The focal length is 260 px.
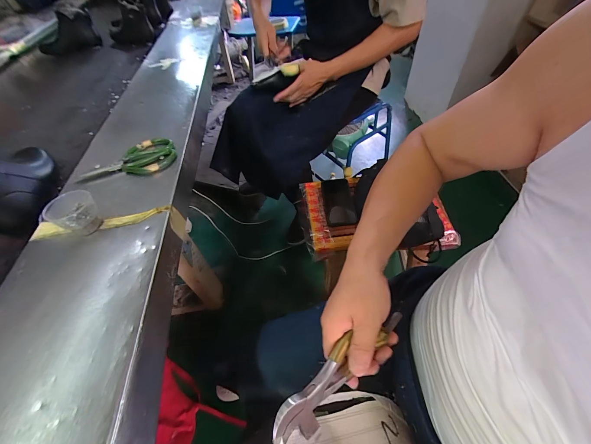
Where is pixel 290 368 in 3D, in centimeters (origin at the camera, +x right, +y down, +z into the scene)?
(-0.7, 24.1, 43.2)

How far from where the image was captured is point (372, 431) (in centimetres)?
30.9

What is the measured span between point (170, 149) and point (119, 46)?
989 mm

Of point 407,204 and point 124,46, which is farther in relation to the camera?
point 124,46

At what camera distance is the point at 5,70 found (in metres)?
1.107

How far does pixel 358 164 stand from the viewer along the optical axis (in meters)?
1.398

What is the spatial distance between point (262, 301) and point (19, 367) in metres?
0.754

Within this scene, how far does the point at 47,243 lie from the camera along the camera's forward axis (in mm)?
411

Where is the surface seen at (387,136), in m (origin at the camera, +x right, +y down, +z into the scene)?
(0.376, -0.351, 1.077)

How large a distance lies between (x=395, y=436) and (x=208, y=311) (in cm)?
79.0

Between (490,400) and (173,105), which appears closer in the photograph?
(490,400)

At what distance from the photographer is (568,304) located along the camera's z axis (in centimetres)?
19.9

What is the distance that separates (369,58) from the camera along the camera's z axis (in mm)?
737

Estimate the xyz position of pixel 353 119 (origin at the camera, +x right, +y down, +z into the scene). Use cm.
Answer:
(19.7, -34.9, 89.4)

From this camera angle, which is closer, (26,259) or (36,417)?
(36,417)

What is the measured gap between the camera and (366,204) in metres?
0.357

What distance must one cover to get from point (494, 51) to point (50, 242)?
1.575m

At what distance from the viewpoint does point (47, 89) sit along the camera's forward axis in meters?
1.207

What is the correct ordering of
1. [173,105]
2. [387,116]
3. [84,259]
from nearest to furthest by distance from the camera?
[84,259] → [173,105] → [387,116]

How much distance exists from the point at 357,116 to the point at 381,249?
710 mm

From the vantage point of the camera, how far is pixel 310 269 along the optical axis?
105.6cm

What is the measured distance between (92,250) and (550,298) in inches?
21.66

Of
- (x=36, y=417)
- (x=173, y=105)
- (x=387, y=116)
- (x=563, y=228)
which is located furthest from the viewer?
(x=387, y=116)
